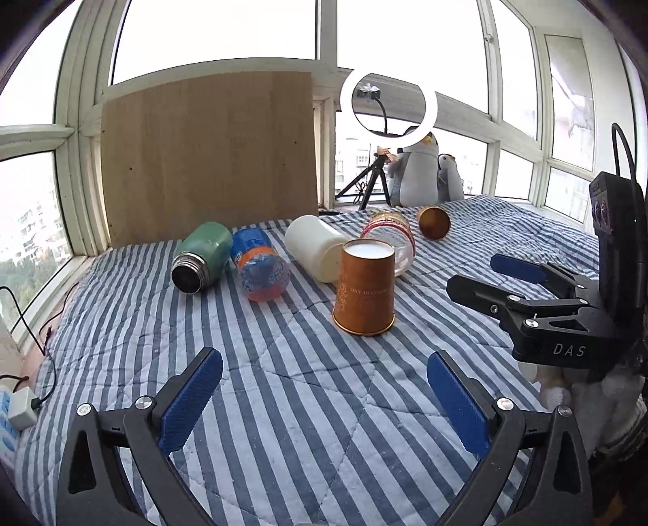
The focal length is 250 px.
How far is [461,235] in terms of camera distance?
525mm

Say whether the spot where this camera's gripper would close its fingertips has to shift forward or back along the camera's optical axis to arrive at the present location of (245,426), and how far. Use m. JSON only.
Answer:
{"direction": "forward", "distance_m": 0.027}

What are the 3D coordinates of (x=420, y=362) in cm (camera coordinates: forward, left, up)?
(21.4, -9.1, -8.2)

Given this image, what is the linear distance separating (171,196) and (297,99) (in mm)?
377

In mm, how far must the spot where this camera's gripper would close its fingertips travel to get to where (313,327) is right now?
132

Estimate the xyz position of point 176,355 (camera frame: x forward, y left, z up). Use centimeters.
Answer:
(21.3, 15.2, -8.2)

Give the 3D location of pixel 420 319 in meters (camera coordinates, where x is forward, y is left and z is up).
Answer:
(0.267, -0.109, -0.050)

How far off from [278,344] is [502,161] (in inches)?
58.18

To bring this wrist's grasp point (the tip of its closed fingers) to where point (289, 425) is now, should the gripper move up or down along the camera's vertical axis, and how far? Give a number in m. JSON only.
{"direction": "down", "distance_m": 0.077}

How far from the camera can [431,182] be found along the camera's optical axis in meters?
0.72

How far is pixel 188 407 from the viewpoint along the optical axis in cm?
7.1

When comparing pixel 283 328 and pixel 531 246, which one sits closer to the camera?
pixel 283 328

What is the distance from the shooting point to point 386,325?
252mm

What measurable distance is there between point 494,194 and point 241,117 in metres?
1.20

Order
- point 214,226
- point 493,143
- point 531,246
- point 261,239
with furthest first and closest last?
point 493,143, point 531,246, point 214,226, point 261,239

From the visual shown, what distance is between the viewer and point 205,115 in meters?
0.43

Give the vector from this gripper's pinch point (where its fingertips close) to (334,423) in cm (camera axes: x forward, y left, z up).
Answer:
(3.2, -0.7, -7.6)

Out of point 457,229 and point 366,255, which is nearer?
point 366,255

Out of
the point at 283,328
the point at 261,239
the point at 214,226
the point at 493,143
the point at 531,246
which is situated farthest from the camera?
the point at 493,143

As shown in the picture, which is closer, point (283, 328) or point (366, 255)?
point (366, 255)

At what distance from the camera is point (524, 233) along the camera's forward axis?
0.57 m

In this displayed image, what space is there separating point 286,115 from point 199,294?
1.488 feet

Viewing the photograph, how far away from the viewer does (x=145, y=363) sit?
198mm

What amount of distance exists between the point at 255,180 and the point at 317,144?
22.0 cm

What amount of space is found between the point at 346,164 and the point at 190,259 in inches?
22.46

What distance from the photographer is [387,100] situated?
1.900 ft

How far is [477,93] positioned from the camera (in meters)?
0.78
